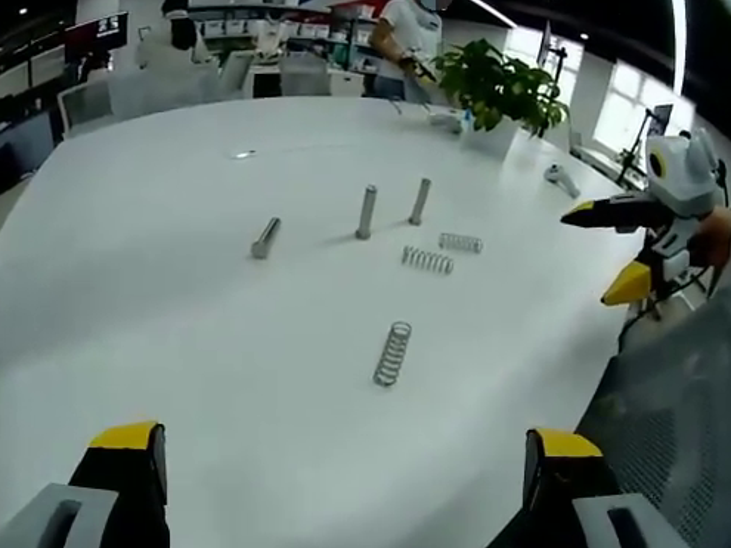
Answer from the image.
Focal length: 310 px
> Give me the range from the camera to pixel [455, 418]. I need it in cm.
Somewhere near 18.9 cm.
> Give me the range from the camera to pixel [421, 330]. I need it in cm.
Somewhere near 24.8 cm.
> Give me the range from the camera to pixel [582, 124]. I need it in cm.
Somewhere near 398.1 cm.
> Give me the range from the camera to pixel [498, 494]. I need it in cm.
Somewhere near 14.8 cm.
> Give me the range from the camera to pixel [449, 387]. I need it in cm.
Somewhere near 20.9 cm.
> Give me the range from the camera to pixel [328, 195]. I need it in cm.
Somewhere near 40.1 cm.
